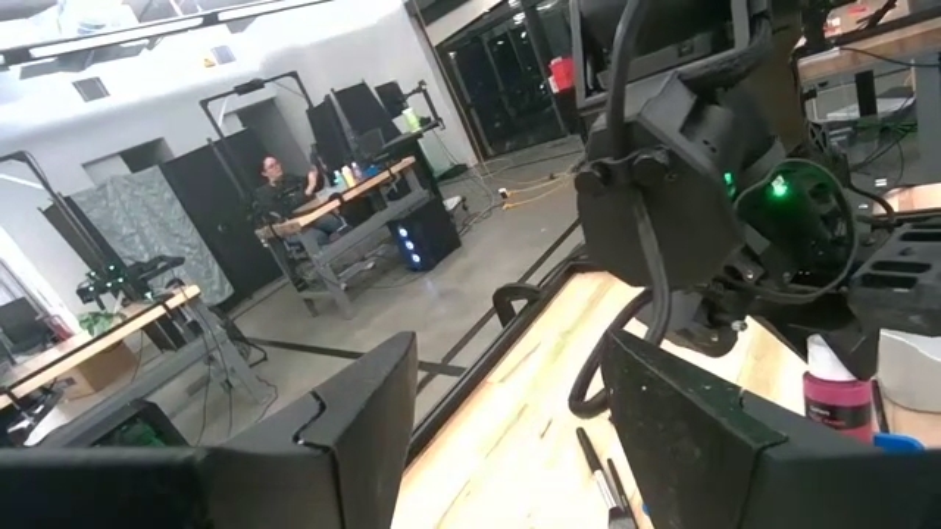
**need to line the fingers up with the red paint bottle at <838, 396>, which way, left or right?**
right

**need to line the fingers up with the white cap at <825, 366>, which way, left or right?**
right

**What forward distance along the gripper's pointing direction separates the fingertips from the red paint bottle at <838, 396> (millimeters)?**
138 millimeters

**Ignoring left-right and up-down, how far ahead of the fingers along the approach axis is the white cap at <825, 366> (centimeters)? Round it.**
14 centimeters

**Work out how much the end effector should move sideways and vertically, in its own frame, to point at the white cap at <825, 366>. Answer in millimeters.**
right by 195 millimeters, down by 92 millimeters

